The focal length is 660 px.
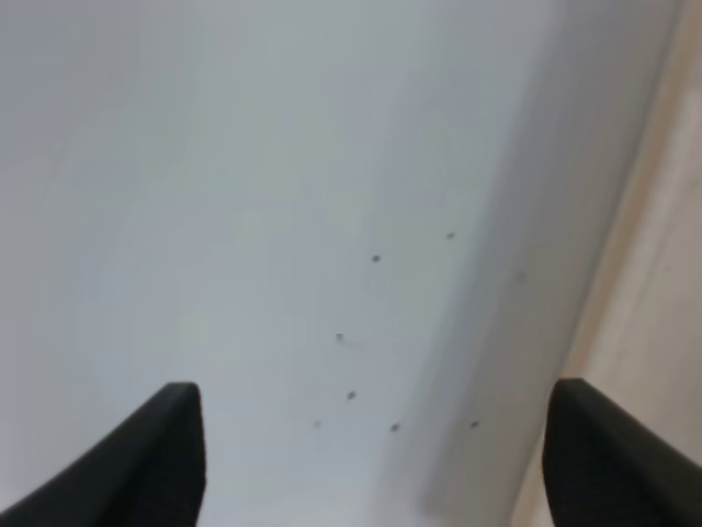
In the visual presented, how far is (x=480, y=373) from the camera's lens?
27.0cm

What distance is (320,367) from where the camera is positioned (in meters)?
0.270

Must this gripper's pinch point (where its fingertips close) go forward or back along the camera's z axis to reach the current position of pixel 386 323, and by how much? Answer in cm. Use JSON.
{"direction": "forward", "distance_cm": 14.1}

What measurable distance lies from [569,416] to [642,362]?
0.178 metres

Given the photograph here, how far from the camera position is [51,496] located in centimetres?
8.4

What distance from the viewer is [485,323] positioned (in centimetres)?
26.5

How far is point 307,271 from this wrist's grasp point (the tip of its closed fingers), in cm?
14.1

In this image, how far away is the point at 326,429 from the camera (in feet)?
0.908

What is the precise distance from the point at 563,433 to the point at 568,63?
165mm

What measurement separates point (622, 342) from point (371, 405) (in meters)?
0.104

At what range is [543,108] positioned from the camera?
24.3 cm

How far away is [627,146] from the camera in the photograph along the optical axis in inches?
9.69

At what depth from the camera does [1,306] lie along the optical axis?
26.3 cm

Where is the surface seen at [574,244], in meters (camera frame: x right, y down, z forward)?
(0.084, -0.009, 0.258)

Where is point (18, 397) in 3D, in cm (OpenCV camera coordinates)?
(-13.7, 5.3, 27.2)

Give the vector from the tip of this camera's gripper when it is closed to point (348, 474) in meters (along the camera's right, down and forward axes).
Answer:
(-0.007, 0.057, 0.159)

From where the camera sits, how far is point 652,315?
0.868 feet

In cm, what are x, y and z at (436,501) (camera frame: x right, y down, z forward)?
(3.4, 10.0, 28.6)

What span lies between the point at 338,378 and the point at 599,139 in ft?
0.445

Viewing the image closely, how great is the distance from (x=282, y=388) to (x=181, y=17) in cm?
14.6

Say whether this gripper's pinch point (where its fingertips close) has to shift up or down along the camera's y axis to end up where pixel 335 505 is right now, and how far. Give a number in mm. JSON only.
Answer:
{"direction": "down", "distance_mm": 72}

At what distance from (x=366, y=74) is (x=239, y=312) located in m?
0.104
